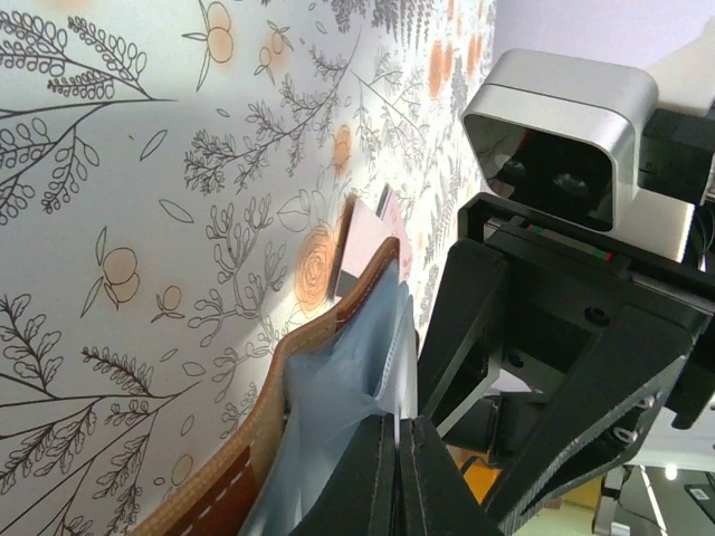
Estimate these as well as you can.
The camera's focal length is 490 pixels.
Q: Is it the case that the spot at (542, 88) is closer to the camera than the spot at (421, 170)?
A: yes
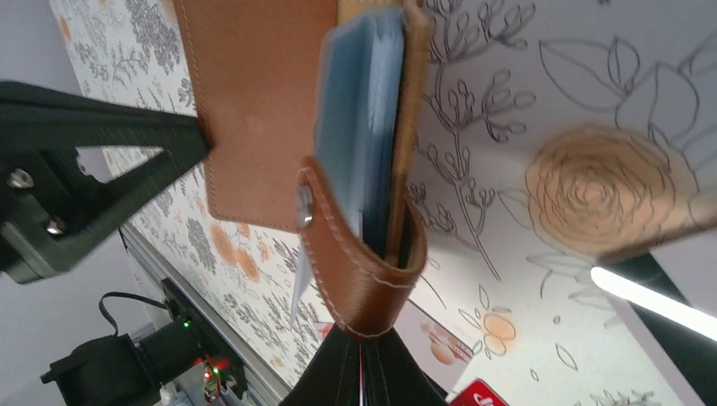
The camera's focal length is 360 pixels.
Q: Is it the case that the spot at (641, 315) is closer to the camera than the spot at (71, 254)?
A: yes
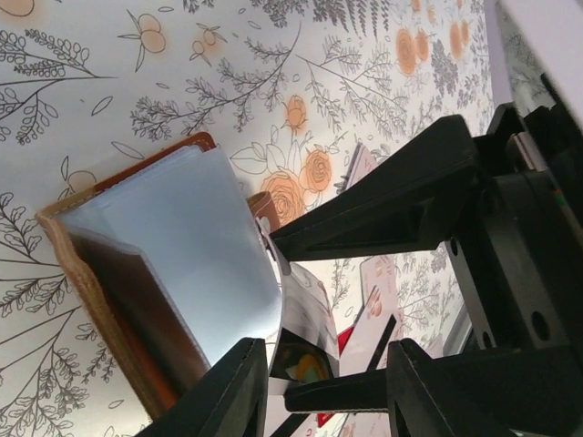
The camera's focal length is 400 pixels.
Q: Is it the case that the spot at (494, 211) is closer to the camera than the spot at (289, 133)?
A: yes
